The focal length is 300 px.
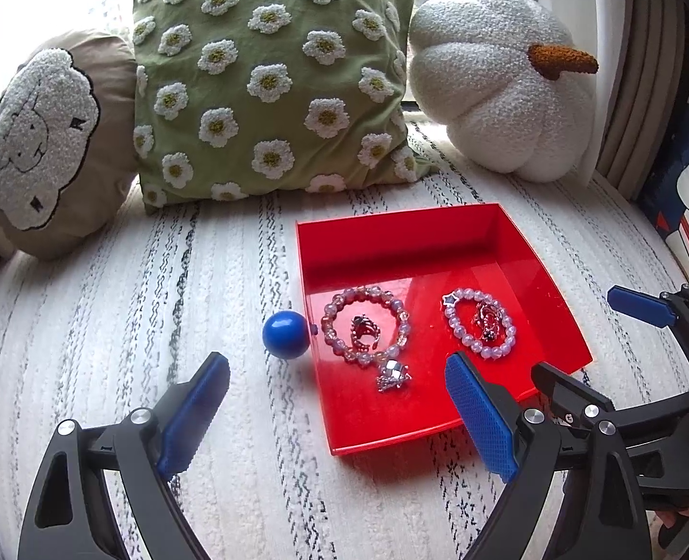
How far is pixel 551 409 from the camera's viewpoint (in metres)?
0.11

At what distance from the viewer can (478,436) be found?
0.267 ft

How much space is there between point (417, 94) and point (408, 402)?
394 mm

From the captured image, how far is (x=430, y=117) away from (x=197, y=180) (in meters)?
0.33

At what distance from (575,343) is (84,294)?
0.50 metres

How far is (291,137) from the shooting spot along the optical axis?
0.931 feet

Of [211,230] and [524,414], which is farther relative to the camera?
[211,230]

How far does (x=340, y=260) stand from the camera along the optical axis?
0.27 metres

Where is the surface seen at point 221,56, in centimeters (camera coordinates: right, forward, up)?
(-13.0, 22.9, 24.0)

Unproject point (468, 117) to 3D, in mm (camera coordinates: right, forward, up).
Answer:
(168, 327, 216)

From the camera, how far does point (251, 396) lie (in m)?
0.20

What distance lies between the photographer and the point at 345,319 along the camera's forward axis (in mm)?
242

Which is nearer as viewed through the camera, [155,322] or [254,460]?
[254,460]

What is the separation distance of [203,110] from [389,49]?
230 millimetres

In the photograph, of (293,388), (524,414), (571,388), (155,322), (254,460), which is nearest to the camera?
(524,414)

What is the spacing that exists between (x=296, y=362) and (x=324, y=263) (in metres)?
0.09

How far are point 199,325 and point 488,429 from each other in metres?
0.24

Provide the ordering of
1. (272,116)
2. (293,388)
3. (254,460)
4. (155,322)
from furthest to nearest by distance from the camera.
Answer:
(272,116) → (155,322) → (293,388) → (254,460)

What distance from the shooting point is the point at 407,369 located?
0.20 meters

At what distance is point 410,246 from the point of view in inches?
10.78

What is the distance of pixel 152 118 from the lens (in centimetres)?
25.9

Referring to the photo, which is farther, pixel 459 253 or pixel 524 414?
pixel 459 253

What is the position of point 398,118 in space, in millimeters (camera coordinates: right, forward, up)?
(66, 314, 194)
